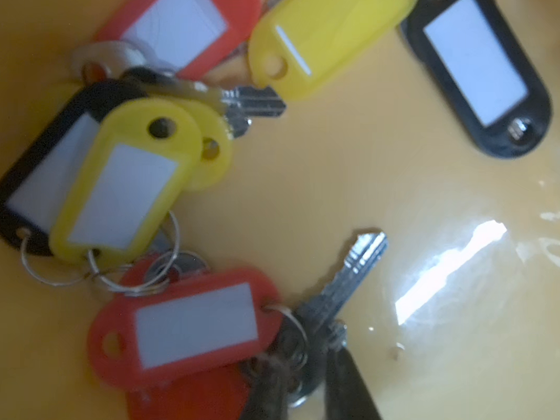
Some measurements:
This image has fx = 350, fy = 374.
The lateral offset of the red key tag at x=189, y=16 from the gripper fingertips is 27 mm to the left.
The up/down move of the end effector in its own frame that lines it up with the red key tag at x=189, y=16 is 80 mm up.
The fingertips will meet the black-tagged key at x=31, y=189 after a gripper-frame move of 65 mm to the left, 46 mm up and 9 mm forward.
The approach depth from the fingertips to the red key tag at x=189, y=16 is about 24 mm.
